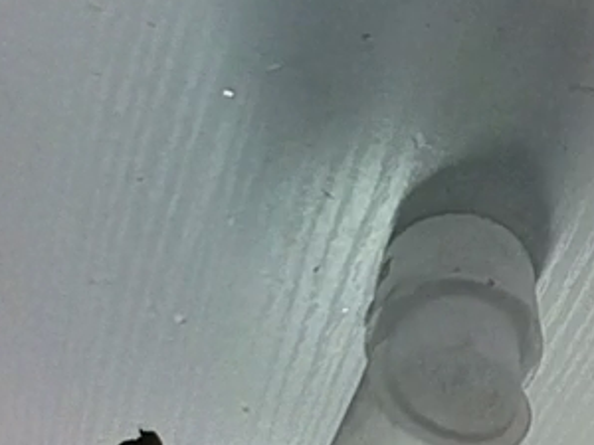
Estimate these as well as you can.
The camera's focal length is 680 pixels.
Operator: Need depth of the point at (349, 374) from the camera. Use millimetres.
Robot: 180 millimetres
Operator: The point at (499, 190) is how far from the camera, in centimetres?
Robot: 14.8 centimetres
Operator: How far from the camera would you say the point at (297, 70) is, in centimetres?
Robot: 14.7 centimetres
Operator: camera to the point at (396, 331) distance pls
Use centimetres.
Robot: 12.8 centimetres
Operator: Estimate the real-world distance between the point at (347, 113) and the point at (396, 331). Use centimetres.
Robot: 5.0 centimetres
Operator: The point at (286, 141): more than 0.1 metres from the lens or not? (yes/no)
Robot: yes
